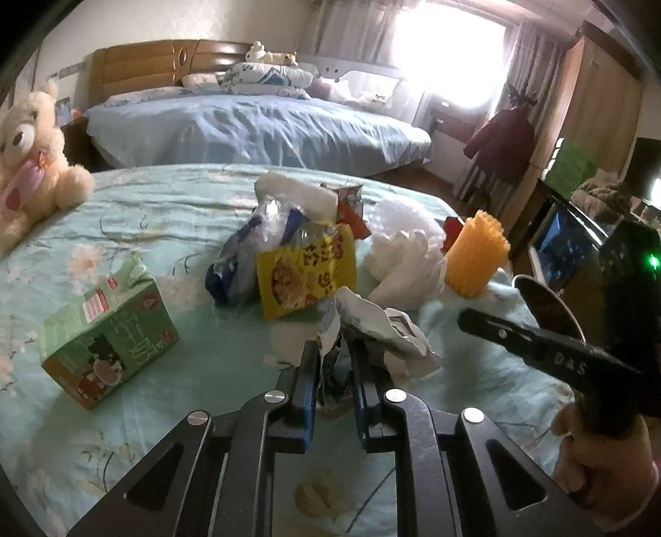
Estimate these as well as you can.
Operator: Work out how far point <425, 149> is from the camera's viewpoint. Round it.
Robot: 149 cm
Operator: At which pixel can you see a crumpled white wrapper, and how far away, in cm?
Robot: <383, 330>, 10 cm
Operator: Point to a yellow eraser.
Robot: I can't spot any yellow eraser.
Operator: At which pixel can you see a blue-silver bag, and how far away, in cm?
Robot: <244, 256>, 16 cm
